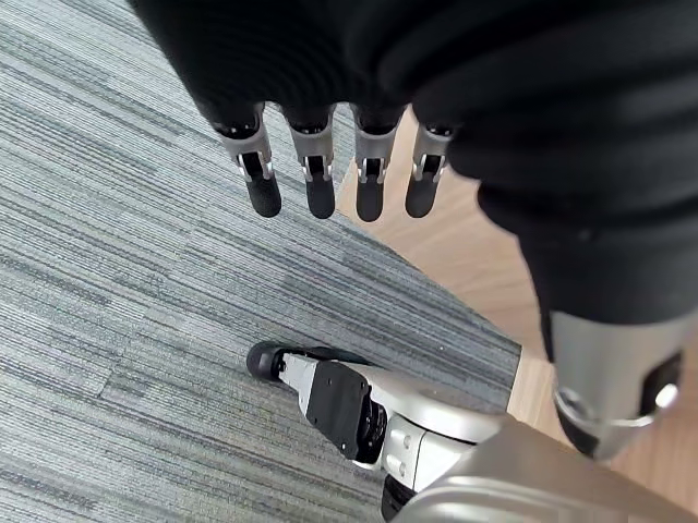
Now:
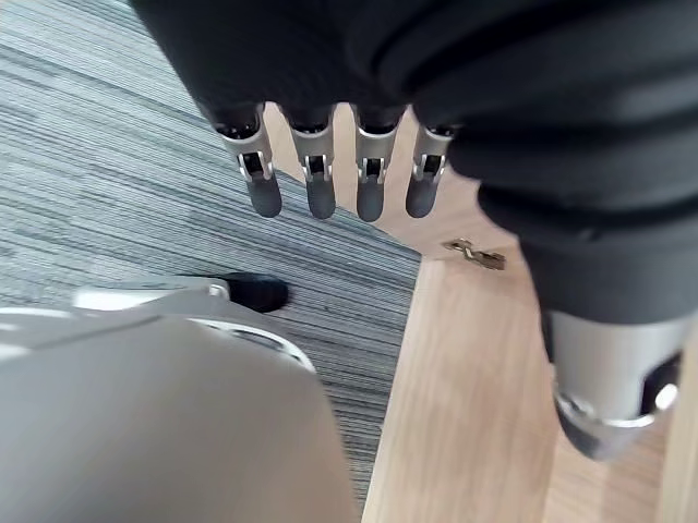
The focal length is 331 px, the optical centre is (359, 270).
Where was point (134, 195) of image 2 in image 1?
[235, 255]
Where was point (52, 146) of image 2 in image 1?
[166, 200]
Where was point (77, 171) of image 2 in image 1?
[186, 227]
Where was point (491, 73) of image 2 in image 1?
on the gripper
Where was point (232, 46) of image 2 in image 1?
on the gripper
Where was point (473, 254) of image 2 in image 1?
hidden
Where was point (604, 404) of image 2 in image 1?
on the gripper
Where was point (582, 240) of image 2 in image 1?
on the gripper
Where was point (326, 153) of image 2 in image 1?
on the gripper
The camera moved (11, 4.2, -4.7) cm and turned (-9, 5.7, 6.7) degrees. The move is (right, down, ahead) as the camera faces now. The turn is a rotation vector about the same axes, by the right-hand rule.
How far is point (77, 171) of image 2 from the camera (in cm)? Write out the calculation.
Match in image 1: (186, 227)
Lens distortion: small
Without the rotation = (186, 227) rotated by (9, -5.7, -6.7) degrees = (128, 193)
Disparity in x = 128 − 77 = 51 px
Pixels from centre = 128 − 359 = -231 px
Depth = (focal length × move right − pixels from centre × move ahead) ÷ disparity = (331 × 11 − (-231) × (-4.7)) ÷ 51 = (3641 − 1085.7) ÷ 51 = 2555.3 ÷ 51 = 50.1 cm
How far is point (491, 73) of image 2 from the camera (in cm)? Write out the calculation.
Match in image 1: it moves with the camera, so can't triangulate
Depth by eye ≈ 4.5 cm
